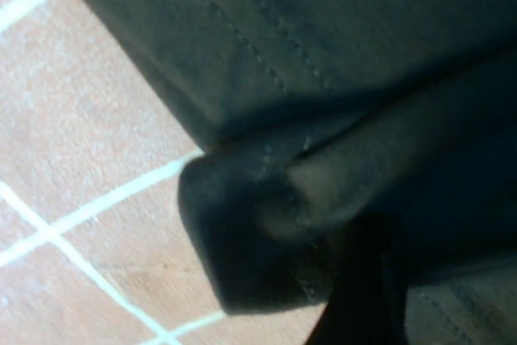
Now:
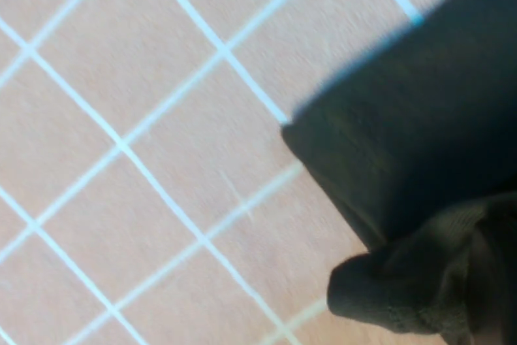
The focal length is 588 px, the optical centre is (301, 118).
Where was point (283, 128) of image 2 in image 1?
out of view
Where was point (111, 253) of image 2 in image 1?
out of view
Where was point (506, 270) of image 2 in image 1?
on the gripper
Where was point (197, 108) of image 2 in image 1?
out of view
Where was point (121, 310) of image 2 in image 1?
out of view
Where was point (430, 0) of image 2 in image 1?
out of view
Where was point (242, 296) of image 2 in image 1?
out of view
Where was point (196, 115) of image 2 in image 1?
out of view
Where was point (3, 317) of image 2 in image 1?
out of view
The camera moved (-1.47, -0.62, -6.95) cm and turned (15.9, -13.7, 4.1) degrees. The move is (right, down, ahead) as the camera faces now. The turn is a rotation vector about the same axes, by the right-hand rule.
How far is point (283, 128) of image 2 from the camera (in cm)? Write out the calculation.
In image 1: out of view, so can't triangulate
Depth ~ 17.3 cm
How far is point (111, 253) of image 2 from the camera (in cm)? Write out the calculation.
In image 1: out of view, so can't triangulate
Depth ~ 19.9 cm
